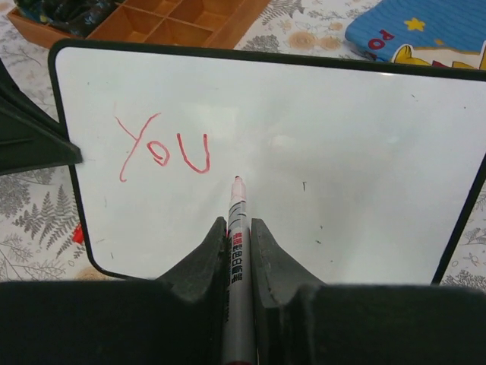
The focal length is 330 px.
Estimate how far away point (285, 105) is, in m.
0.212
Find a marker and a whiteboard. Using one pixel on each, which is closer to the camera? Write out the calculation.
Marker: at (238, 334), depth ≈ 8.0 cm
Whiteboard: at (352, 144), depth ≈ 21.3 cm
Comparison: 8.0 < 21.3
Closer: marker
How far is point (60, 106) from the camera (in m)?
0.250
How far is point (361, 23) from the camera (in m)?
0.441
